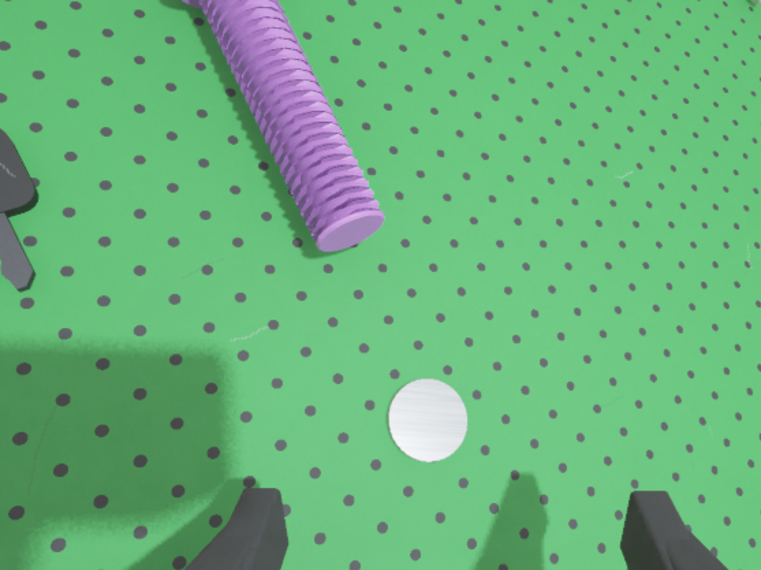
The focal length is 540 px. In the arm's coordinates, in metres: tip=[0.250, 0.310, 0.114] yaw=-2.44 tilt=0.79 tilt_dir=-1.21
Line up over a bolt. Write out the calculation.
Bolt: at (295, 120)
Going straight down, the gripper lands at: (413, 511)
Error right in the image: about -0.038 m
Error up in the image: about 0.094 m
Image right, in the arm's axes = (cos(yaw), sin(yaw)) = (cos(-2.44), sin(-2.44)) = (-0.764, -0.645)
Image up, in the arm's axes = (-sin(yaw), cos(yaw)) = (0.645, -0.764)
Move = error right * image right + error up * image up = -0.038 * (-0.764, -0.645) + 0.094 * (0.645, -0.764) = (0.090, -0.047) m
Target = tip + move = (0.250, 0.310) + (0.090, -0.047) = (0.340, 0.263) m
Distance to move = sqrt(0.090^2 + (-0.047)^2) = 0.102 m
Lined up already (within 0.02 m)? 0.102 >= 0.02, so no
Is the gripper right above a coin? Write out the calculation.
Coin: at (426, 420)
Going straight down, the gripper lands at: (413, 511)
Error right in the image: about 0.003 m
Error up in the image: about 0.024 m
Image right, in the arm's axes = (cos(yaw), sin(yaw)) = (cos(-2.44), sin(-2.44)) = (-0.764, -0.645)
Image up, in the arm's axes = (-sin(yaw), cos(yaw)) = (0.645, -0.764)
Move = error right * image right + error up * image up = 0.003 * (-0.764, -0.645) + 0.024 * (0.645, -0.764) = (0.013, -0.020) m
Target = tip + move = (0.250, 0.310) + (0.013, -0.020) = (0.263, 0.290) m
Distance to move = sqrt(0.013^2 + (-0.020)^2) = 0.024 m
Lined up (within 0.02 m)? 0.024 >= 0.02, so no
